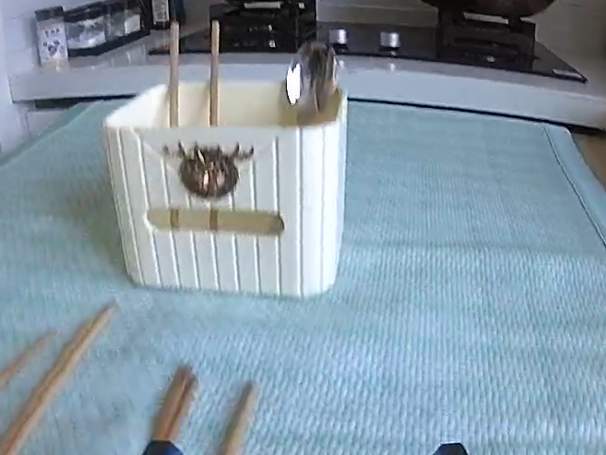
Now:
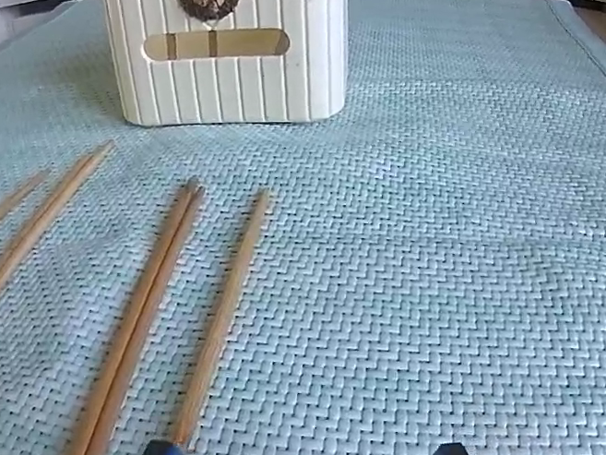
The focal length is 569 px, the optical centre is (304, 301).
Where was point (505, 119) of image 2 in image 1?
[488, 295]
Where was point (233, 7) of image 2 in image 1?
[232, 188]
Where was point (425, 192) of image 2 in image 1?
[402, 387]
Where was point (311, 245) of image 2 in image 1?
[291, 445]
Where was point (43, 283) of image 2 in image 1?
out of view
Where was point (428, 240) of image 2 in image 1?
[398, 442]
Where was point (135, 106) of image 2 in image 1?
[138, 268]
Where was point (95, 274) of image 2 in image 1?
out of view
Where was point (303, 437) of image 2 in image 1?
out of view
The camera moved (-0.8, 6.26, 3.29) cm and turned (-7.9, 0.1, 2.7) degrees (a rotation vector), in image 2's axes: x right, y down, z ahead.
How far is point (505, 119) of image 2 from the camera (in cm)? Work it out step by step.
In image 1: (488, 295)
Lens distortion: too large to triangulate
Estimated depth ≈ 37.2 cm
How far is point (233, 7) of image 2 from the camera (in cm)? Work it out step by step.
In image 1: (232, 188)
Lens distortion: too large to triangulate
Estimated depth ≈ 31.3 cm
